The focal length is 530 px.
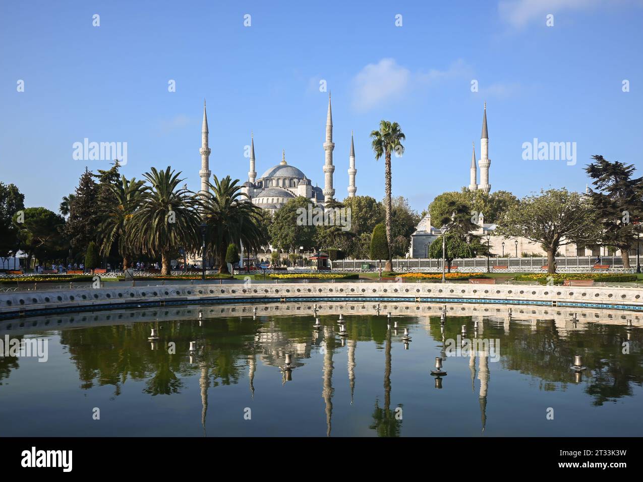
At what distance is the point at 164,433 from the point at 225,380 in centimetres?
406

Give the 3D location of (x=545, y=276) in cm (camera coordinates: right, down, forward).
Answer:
(1724, 274, 4080)

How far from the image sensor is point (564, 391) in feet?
43.1

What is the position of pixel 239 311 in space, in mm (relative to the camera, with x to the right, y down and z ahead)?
(-4627, 4017, 30114)

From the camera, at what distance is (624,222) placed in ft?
170

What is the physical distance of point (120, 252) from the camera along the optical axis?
4720 cm

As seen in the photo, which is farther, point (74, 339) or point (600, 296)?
point (600, 296)

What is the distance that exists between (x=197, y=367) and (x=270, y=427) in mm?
6011

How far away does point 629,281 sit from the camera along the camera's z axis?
39.8 meters

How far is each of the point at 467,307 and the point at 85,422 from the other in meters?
24.5

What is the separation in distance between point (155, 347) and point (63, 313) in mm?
12578

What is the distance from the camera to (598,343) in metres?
19.3

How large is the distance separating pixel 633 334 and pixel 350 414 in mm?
15226

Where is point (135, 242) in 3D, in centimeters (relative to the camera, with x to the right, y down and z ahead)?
(-1506, 14, 4316)

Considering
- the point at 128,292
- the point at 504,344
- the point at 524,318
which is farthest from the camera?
the point at 128,292

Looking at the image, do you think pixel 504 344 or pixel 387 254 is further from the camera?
pixel 387 254

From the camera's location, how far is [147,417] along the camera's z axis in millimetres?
11290

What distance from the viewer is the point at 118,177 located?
2413 inches

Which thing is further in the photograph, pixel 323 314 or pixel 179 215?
pixel 179 215

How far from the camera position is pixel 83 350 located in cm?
1876

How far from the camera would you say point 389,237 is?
50.8 m

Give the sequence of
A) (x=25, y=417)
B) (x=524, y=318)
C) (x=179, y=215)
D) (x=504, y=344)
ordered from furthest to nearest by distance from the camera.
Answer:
(x=179, y=215) > (x=524, y=318) > (x=504, y=344) > (x=25, y=417)
